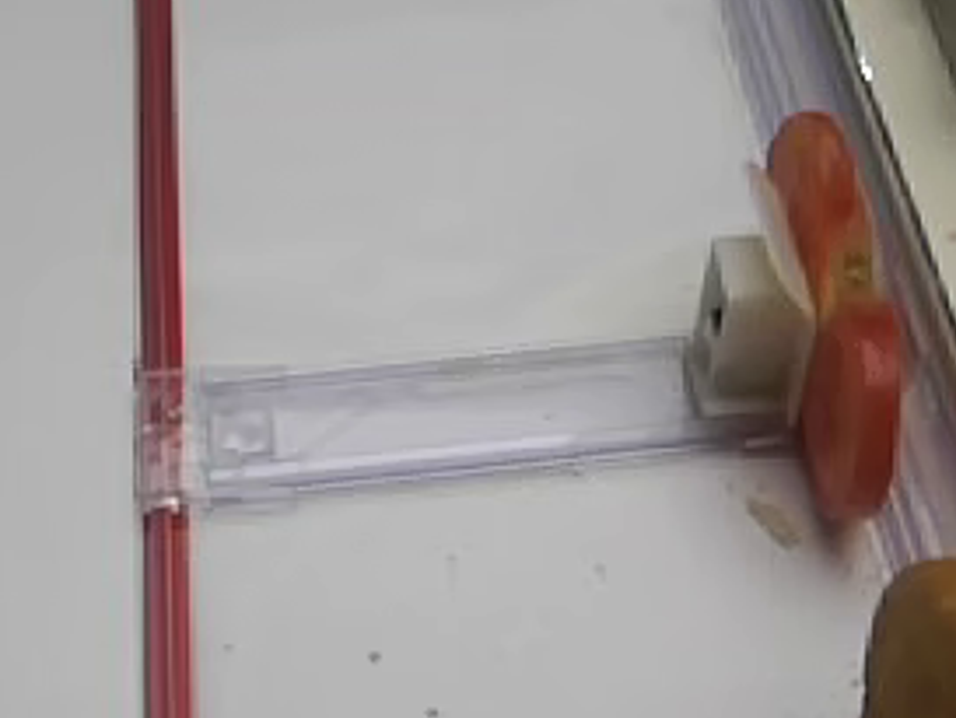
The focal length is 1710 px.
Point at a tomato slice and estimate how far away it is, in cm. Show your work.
Pixel: (852, 380)
Opposite edges: (841, 524), (859, 300)
Span in the image = sqrt((859 - 841)^2 + (524 - 300)^2) = 225 px
Physical span: about 4.7 cm
Depth = focal length * physical span / span in the image = 1710 * 4.7 / 225 = 35.7 cm
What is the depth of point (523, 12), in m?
0.49
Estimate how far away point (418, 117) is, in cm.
46.5
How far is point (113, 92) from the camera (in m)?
0.47
